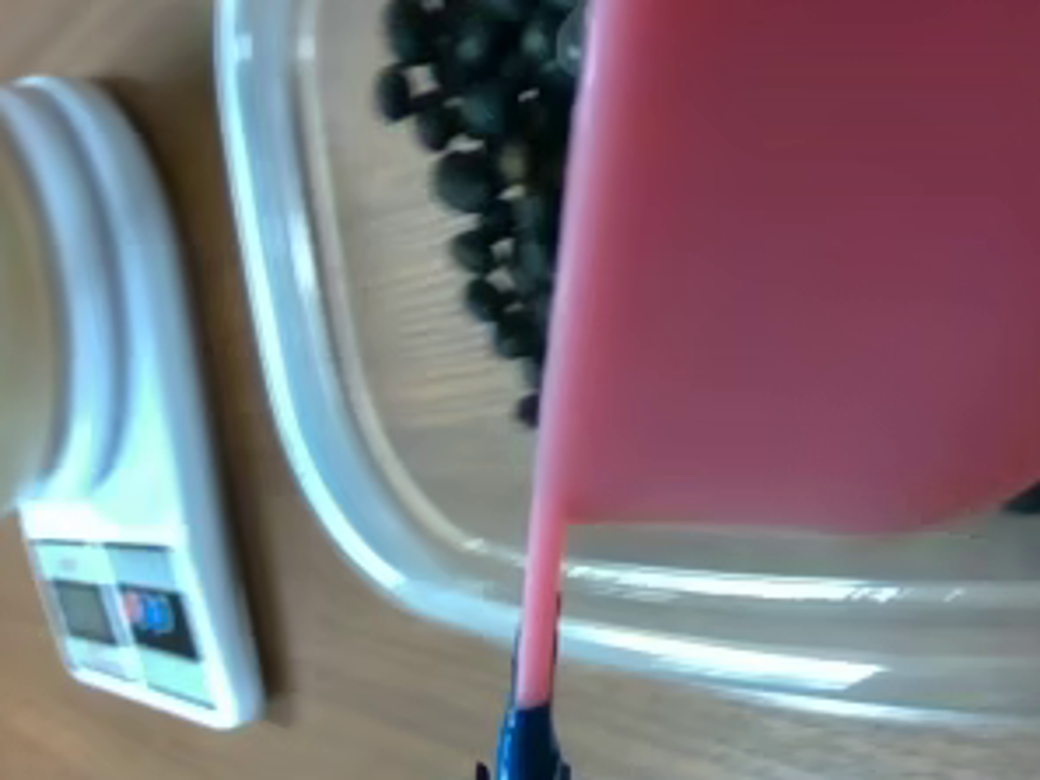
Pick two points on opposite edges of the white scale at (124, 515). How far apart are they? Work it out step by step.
Real size ≈ 21.2 cm
Edges: (42, 79), (160, 708)
Size in pixels = sqrt((160 - 42)^2 + (708 - 79)^2) = 640 px
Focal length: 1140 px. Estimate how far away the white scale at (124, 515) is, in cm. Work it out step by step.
Depth = focal length * real size / size in pixels = 1140 * 21.2 / 640 = 37.8 cm
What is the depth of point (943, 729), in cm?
18.0
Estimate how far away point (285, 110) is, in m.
0.168
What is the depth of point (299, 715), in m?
0.351
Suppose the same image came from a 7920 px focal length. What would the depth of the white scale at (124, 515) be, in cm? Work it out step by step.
Depth = focal length * real size / size in pixels = 7920 * 21.2 / 640 = 262.4 cm
